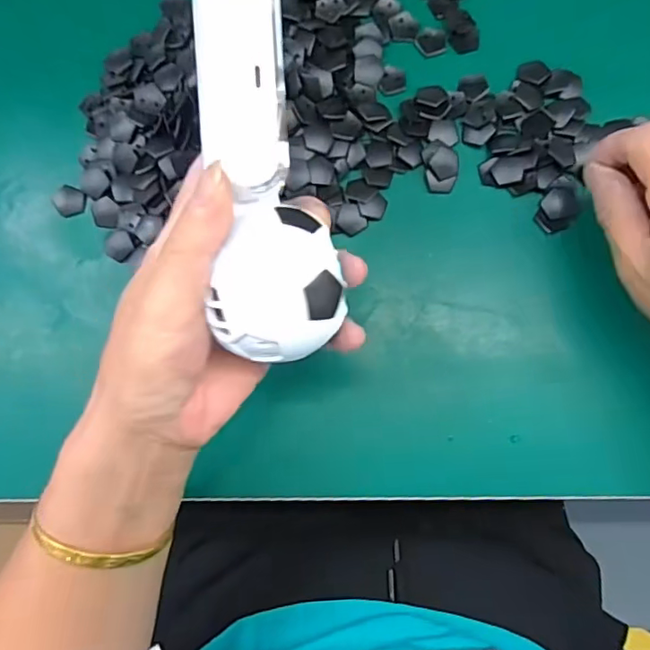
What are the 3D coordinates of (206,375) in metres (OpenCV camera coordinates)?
(-0.049, 0.021, 0.223)

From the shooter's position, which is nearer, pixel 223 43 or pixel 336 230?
pixel 223 43

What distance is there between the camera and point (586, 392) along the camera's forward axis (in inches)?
12.89

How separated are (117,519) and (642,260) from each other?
0.865 ft

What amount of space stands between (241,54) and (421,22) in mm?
193

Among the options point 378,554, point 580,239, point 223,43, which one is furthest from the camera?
point 378,554

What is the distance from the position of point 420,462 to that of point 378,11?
28.8 cm

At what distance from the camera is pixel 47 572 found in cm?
23.0

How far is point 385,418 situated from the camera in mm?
336

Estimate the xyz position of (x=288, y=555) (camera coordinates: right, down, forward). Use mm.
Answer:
(-26, 164, 379)

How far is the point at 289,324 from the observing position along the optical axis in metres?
0.20

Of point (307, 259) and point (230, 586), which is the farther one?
point (230, 586)

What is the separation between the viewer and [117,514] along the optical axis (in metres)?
0.23

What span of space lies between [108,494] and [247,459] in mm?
98

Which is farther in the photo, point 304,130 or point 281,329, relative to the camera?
point 304,130

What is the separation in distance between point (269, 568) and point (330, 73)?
33.2 centimetres

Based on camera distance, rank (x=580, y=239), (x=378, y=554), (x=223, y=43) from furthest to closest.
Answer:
(x=378, y=554)
(x=580, y=239)
(x=223, y=43)

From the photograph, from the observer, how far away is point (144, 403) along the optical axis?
0.21 m

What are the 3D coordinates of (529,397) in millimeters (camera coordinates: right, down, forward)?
(125, 45, 327)

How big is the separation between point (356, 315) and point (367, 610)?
0.18 m

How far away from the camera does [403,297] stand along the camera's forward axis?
1.030ft

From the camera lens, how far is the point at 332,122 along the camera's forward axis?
0.32 metres

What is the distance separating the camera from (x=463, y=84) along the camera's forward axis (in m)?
0.33
